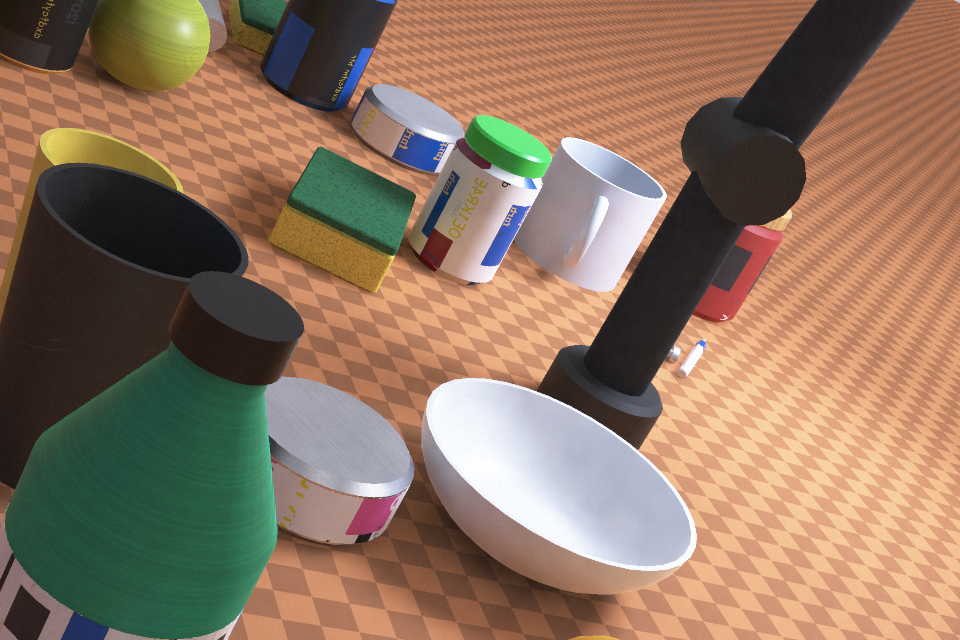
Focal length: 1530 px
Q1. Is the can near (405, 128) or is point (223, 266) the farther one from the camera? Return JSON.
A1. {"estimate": "can near (405, 128)"}

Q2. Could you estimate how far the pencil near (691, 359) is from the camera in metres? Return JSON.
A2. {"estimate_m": 1.061}

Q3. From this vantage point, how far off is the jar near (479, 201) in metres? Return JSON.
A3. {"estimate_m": 0.969}

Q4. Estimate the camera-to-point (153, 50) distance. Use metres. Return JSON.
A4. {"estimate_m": 0.988}

